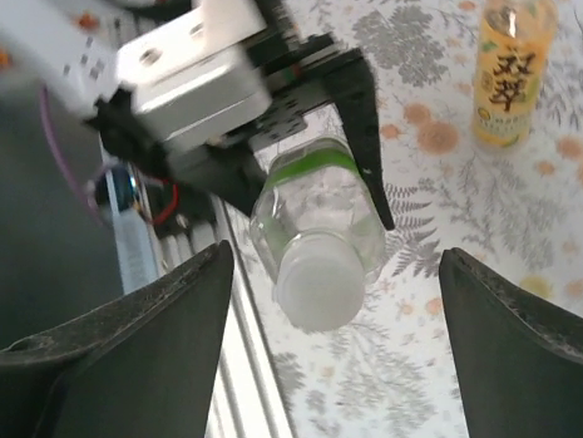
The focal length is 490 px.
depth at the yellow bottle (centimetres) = 39.2
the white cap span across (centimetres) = 3.2
